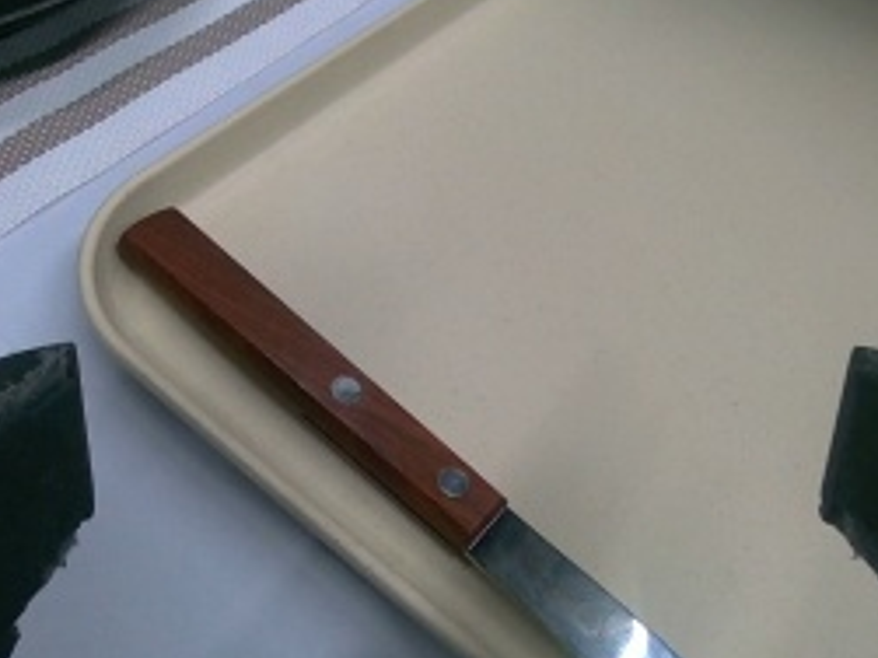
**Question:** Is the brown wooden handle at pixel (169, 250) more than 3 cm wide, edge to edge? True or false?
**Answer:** false

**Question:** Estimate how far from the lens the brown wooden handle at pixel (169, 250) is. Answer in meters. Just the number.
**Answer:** 0.165

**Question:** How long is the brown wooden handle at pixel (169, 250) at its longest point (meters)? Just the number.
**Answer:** 0.099

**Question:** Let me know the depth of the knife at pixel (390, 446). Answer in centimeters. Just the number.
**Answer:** 14.4

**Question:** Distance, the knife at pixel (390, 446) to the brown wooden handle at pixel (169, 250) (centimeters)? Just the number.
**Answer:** 6.5

